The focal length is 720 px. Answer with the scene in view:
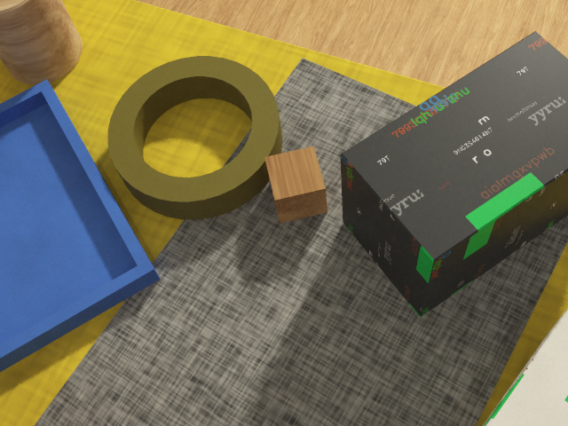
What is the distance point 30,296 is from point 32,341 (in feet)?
0.113

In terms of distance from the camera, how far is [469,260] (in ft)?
1.228

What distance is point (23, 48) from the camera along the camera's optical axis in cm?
47.5

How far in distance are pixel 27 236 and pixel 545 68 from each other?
0.318 meters

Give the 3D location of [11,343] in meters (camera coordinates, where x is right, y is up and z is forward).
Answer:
(-0.154, -0.074, 0.405)

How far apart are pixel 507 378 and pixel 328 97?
210 millimetres

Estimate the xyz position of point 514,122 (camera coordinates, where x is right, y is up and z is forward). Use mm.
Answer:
(116, 46, 367)

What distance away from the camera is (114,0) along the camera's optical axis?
0.541m

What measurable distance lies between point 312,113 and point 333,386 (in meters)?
0.181

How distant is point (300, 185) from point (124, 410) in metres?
0.160

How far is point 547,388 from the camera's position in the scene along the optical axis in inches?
12.08

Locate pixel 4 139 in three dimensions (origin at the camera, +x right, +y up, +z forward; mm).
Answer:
(-190, 50, 487)

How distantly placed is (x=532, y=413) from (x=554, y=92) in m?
0.164

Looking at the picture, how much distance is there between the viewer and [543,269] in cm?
41.4

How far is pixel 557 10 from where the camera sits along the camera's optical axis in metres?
1.398

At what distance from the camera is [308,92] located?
19.10 inches

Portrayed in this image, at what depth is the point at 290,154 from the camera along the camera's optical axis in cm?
42.9

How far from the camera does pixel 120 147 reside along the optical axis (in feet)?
1.475
